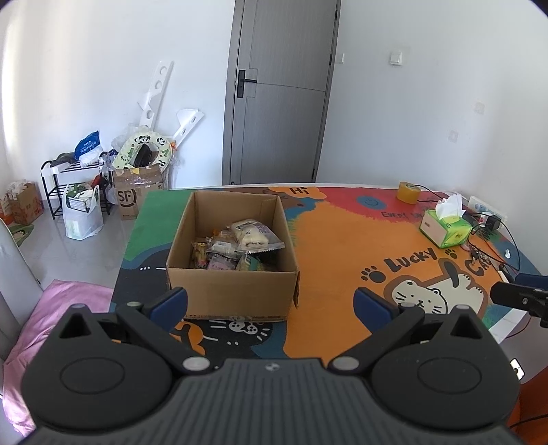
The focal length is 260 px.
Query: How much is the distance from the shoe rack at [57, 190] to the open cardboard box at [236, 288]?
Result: About 91.2 inches
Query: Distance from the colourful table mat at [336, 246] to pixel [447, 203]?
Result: About 13.5 inches
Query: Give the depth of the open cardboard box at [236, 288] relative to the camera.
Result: About 11.1 inches
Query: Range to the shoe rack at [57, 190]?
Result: About 64.2 inches
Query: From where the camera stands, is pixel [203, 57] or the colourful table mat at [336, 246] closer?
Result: The colourful table mat at [336, 246]
